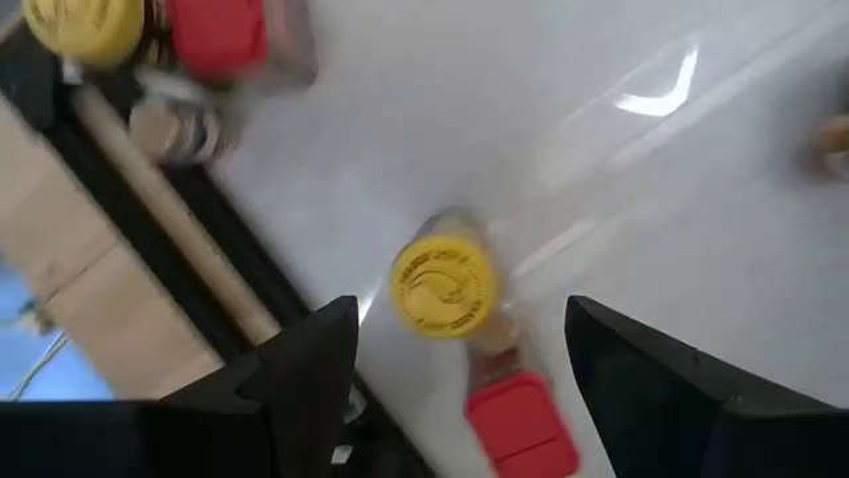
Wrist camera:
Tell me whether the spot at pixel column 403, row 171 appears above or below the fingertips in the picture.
above
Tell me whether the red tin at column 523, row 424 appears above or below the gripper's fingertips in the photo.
below
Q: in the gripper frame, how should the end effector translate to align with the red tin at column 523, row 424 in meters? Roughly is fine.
0.04m to the right, then 0.12m down
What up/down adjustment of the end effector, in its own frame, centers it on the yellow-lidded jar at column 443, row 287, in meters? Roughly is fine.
0.02m down
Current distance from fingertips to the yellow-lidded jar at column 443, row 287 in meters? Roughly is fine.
0.07m
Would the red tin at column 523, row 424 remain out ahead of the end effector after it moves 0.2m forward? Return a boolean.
false
